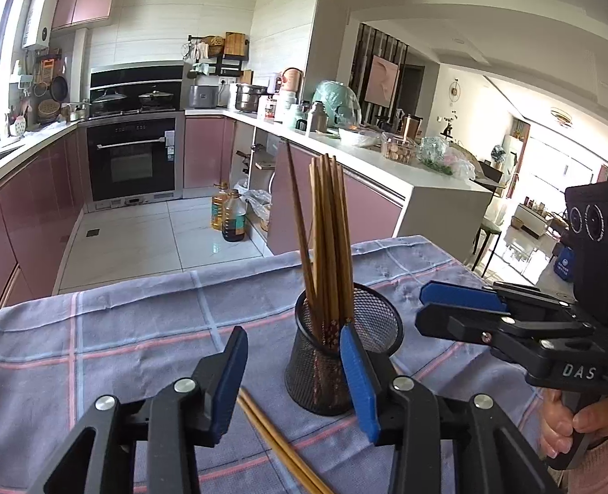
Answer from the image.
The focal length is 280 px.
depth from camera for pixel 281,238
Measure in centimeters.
144.6 cm.
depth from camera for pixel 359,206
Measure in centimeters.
86.5 cm.
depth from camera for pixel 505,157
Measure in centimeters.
515.9 cm.
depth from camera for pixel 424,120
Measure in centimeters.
389.1 cm.
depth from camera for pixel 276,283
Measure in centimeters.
36.2 cm.
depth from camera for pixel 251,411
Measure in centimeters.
20.9 cm.
